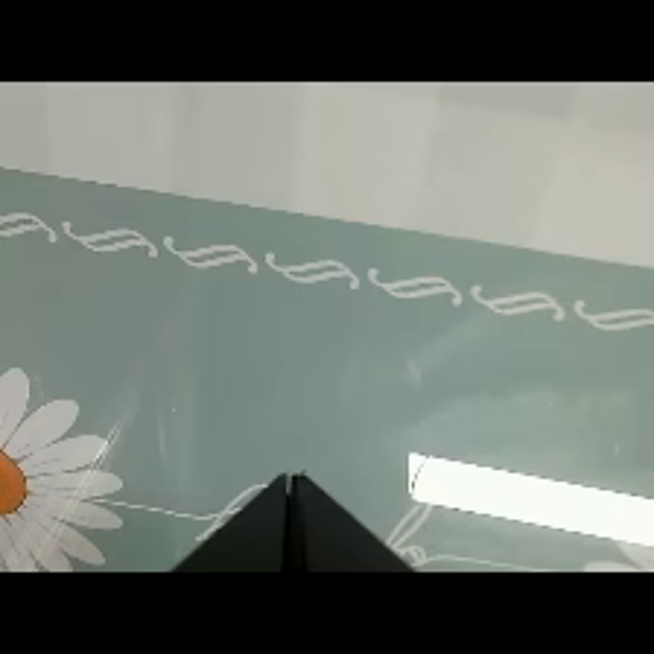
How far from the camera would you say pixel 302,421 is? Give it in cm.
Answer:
approx. 28.1 cm
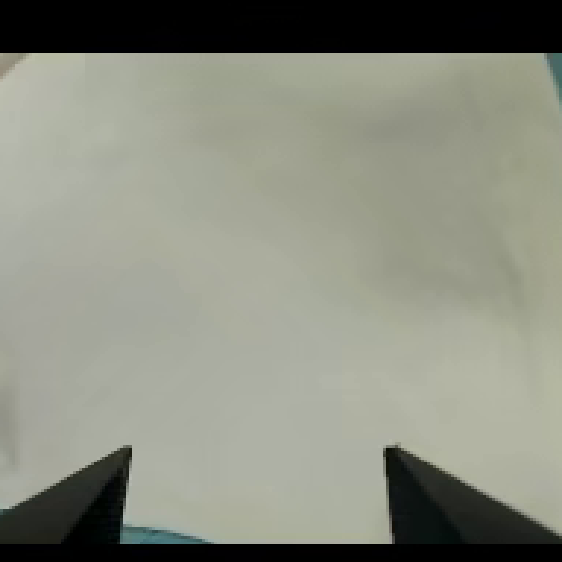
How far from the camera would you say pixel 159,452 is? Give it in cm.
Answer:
approx. 32.3 cm
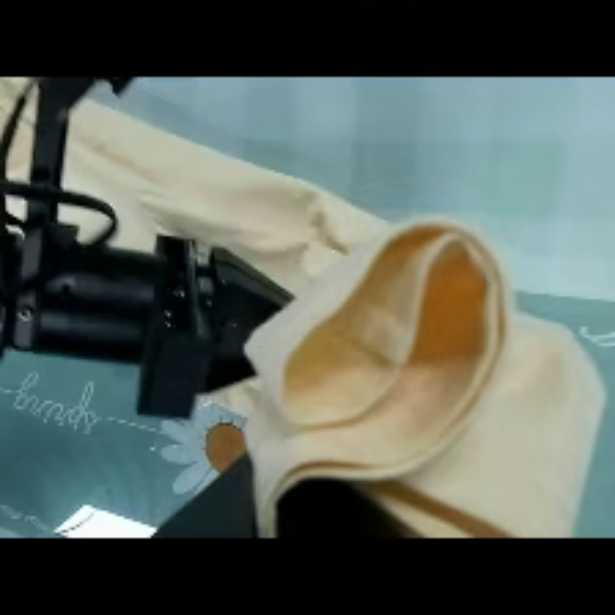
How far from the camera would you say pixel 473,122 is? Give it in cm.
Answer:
approx. 36.2 cm
